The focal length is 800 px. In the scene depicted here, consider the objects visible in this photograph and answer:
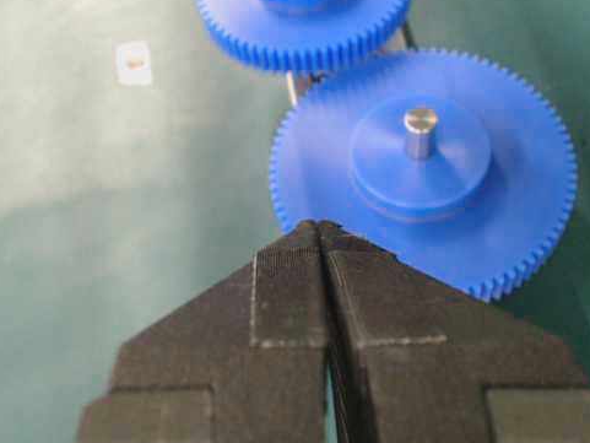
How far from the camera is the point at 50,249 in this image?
37.3cm

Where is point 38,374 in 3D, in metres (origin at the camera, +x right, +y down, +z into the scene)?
(-0.111, 0.066, 0.343)

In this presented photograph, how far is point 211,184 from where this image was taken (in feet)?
1.250

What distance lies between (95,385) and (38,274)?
6.4cm

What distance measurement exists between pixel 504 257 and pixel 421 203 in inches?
1.41

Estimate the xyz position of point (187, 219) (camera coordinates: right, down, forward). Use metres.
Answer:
(-0.051, -0.001, 0.373)

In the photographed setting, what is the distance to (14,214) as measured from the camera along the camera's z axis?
1.266 feet

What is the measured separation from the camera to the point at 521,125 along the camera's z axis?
318mm

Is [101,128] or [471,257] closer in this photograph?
[471,257]

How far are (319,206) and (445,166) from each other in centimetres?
5.1

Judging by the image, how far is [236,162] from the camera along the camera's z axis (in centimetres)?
38.6

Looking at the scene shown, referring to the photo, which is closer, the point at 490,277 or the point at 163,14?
the point at 490,277

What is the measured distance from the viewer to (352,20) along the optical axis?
1.075 ft

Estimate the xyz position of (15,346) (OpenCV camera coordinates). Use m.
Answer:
(-0.123, 0.055, 0.350)

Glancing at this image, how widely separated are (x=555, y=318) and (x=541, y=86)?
121mm

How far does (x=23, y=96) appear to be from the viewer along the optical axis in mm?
423

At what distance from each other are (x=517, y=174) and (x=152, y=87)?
0.200 metres

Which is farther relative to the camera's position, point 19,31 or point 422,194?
point 19,31

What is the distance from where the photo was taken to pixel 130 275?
36.2 cm

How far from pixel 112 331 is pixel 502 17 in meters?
0.250

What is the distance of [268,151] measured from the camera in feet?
1.269
